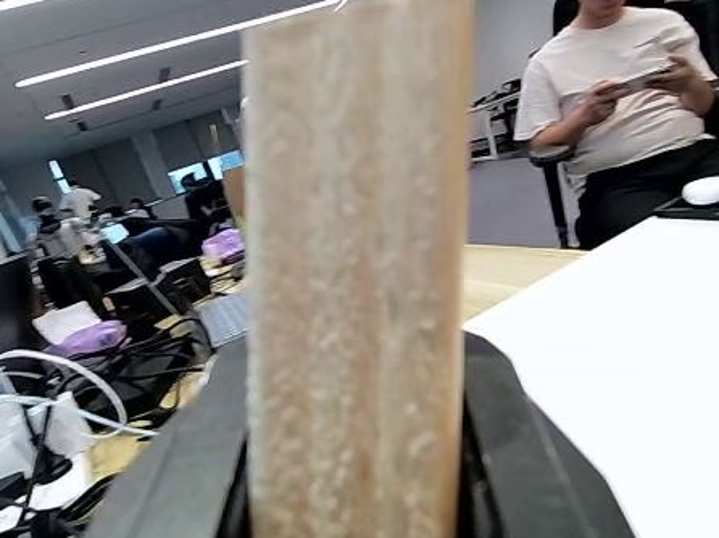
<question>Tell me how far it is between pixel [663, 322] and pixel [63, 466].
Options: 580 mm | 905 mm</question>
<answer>580 mm</answer>
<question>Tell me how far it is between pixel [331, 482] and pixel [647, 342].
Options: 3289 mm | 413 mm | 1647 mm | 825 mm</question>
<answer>413 mm</answer>
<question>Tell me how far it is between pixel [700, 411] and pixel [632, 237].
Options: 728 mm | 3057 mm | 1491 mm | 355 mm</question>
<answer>355 mm</answer>
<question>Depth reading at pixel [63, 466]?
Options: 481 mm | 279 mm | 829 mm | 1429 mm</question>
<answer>481 mm</answer>
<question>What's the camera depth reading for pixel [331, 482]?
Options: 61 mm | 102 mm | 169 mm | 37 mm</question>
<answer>61 mm</answer>
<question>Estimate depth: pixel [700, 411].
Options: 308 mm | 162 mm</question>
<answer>308 mm</answer>
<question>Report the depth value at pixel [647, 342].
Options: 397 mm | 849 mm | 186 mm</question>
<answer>397 mm</answer>
